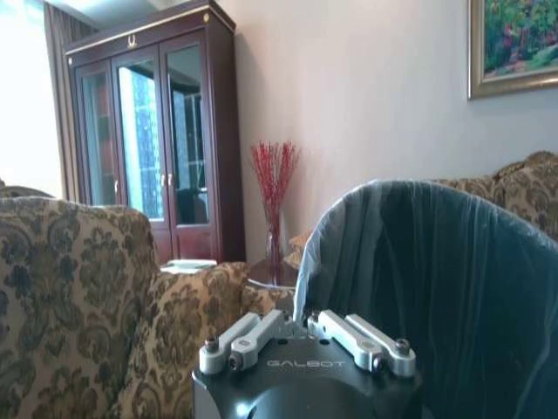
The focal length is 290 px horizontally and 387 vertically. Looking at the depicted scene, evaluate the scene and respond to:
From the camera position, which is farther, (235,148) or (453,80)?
(235,148)

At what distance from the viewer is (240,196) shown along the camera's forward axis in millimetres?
2518

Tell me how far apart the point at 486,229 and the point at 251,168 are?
92.83 inches

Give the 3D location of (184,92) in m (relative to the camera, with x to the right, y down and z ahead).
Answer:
(-0.798, -0.715, 2.271)

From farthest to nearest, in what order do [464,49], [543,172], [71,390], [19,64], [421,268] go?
[19,64]
[464,49]
[543,172]
[71,390]
[421,268]

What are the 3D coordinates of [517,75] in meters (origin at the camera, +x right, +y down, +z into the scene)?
(1.555, -0.672, 1.876)

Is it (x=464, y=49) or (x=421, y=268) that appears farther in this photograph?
(x=464, y=49)

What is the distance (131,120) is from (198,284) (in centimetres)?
196.1

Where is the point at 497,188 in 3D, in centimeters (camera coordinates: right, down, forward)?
(131.5, -10.3, 173.0)

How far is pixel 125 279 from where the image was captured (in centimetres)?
104.8

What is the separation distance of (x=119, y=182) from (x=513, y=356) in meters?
2.79

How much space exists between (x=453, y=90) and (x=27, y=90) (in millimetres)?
3371

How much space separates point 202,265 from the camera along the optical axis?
6.378 feet

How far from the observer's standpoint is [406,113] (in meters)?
2.11

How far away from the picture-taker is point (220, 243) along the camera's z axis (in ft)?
7.22

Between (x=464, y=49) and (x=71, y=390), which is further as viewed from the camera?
(x=464, y=49)

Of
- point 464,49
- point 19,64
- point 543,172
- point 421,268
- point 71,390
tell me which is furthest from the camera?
point 19,64

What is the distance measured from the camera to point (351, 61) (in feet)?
7.26

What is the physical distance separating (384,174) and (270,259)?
984 mm

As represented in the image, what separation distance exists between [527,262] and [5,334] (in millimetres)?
1026

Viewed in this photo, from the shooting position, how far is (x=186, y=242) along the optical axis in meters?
2.30

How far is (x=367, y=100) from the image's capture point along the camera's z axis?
7.187ft

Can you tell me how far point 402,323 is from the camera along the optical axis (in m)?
0.25
